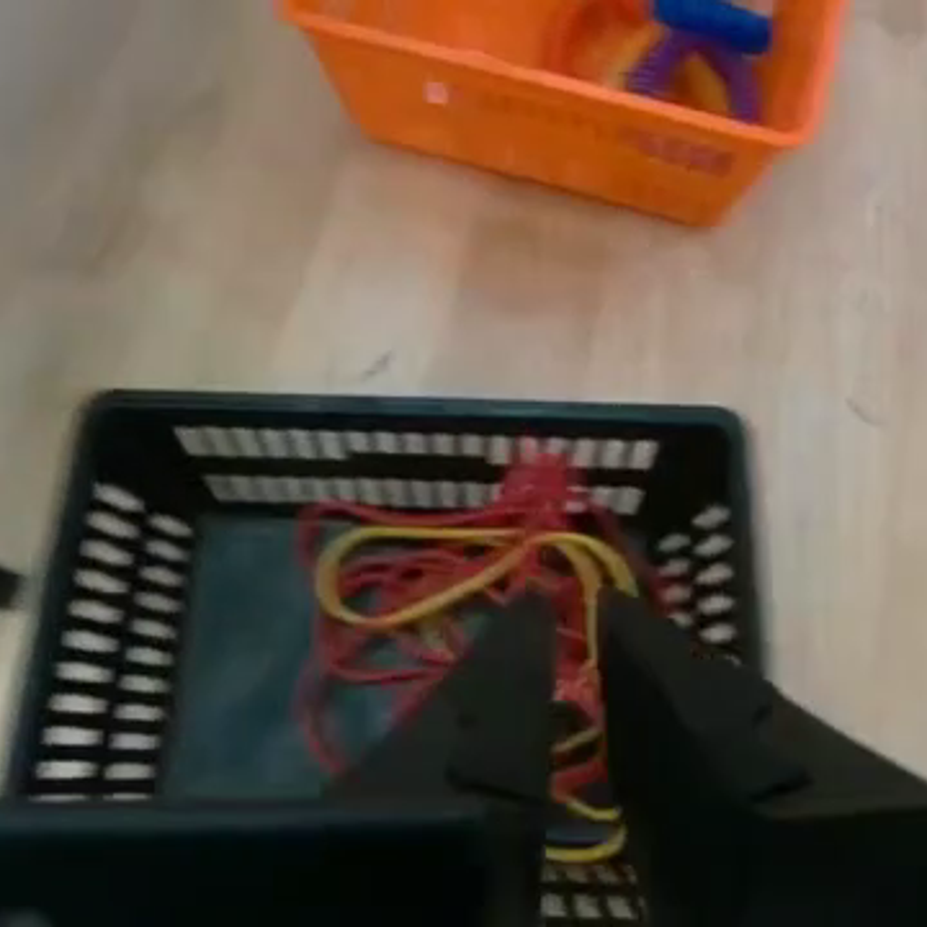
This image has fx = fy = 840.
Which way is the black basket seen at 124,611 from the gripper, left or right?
left
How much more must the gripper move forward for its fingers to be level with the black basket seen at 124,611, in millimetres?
roughly 81 millimetres
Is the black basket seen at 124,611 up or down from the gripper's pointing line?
down
